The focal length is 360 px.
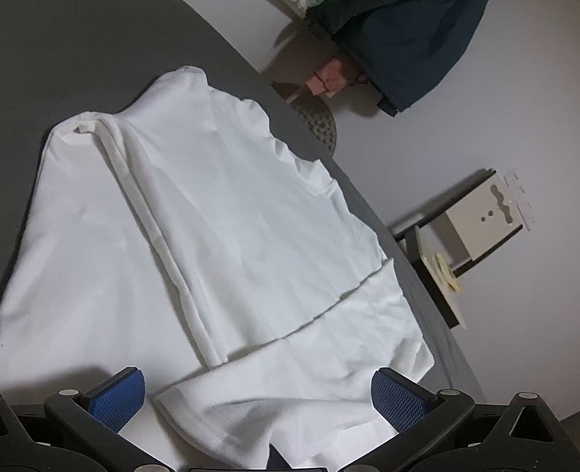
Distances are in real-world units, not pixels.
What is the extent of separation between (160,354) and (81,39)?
27.0 centimetres

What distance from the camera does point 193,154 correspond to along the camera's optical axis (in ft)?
0.91

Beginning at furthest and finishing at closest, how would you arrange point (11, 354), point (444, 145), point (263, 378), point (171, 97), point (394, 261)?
point (444, 145) → point (394, 261) → point (171, 97) → point (263, 378) → point (11, 354)

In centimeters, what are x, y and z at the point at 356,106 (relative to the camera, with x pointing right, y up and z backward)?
(32.2, 61.8, -162.2)

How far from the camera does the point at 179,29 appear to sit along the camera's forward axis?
44.4cm

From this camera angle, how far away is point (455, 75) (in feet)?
4.74

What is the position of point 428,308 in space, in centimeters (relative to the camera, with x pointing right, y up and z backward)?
(26.5, -12.9, -64.2)

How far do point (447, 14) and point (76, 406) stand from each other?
4.955 feet

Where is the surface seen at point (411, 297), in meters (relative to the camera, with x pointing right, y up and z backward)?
(0.205, -0.097, -0.575)

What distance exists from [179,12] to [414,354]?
63.0cm

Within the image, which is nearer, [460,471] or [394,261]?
[460,471]

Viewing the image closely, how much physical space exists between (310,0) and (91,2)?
1037 millimetres

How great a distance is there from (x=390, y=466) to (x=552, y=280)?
7.191 feet

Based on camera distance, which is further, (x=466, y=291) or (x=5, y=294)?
(x=466, y=291)

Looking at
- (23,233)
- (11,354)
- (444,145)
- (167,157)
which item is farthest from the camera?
(444,145)

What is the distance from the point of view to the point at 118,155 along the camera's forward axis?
0.20m

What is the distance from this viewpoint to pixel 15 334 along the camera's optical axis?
104mm

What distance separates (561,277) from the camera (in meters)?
1.63

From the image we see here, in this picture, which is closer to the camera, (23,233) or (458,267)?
(23,233)

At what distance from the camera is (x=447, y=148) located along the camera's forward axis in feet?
5.26

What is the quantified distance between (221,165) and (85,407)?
0.814ft

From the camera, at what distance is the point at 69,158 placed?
0.565 ft

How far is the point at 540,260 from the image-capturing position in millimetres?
1647
